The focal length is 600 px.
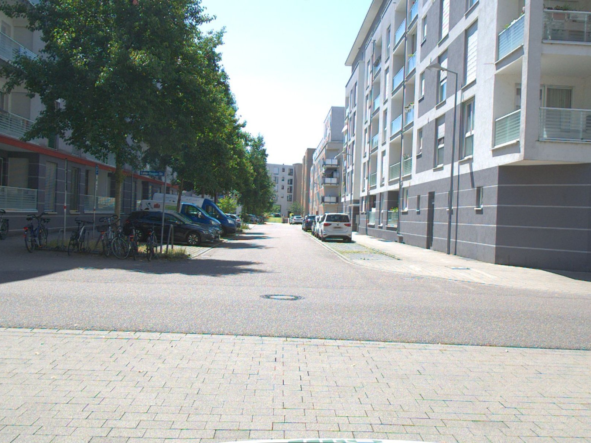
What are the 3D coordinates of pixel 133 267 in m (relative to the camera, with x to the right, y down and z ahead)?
(-4.43, 1.19, 16.43)

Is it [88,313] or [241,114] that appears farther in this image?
[241,114]

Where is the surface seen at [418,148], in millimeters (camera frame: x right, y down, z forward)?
(6565, -3728, 31693)

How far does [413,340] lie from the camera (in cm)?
744

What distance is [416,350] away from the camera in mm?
6815

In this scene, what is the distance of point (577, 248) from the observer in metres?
17.9

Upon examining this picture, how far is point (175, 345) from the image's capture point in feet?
21.6

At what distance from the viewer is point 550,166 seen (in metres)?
18.5

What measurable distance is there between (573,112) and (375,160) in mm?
27749

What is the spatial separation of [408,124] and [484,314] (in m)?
25.8

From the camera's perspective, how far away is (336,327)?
790cm

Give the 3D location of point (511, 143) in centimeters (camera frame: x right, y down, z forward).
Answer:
(682, -234, 1874)

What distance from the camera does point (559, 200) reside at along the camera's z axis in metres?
18.3

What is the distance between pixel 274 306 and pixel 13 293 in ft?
14.1

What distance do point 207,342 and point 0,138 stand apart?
19717 millimetres

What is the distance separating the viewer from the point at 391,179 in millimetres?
38686

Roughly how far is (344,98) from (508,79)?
163 feet

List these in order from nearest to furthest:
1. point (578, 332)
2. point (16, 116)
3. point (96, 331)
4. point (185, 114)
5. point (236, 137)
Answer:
point (96, 331)
point (578, 332)
point (185, 114)
point (16, 116)
point (236, 137)

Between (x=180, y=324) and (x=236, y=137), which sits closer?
(x=180, y=324)

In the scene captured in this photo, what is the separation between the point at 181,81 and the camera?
66.5ft

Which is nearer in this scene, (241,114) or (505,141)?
(505,141)

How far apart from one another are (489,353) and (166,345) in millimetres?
3665

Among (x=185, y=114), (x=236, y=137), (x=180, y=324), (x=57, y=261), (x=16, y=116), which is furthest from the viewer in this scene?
(x=236, y=137)
